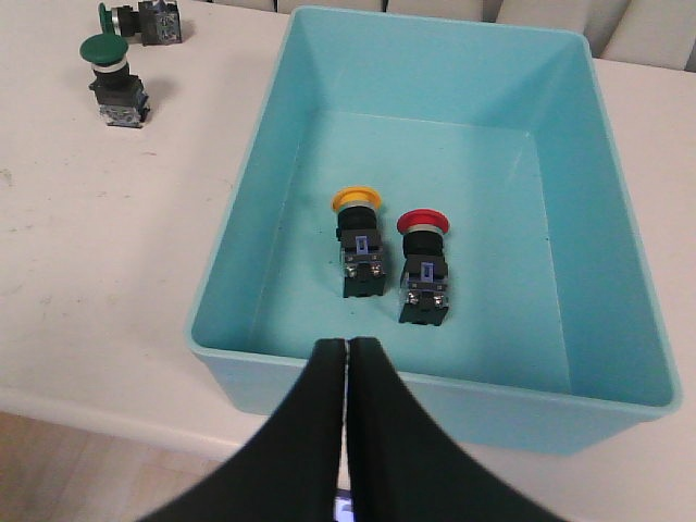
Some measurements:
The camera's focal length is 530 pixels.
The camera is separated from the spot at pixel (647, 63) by 581 mm.
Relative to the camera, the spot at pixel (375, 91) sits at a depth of 493 mm.
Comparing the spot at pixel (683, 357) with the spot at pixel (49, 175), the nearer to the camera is the spot at pixel (683, 357).
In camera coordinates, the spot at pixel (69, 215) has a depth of 433 mm.
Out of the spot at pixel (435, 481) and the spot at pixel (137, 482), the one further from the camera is the spot at pixel (137, 482).
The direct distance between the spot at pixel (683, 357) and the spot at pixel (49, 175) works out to 514 mm.
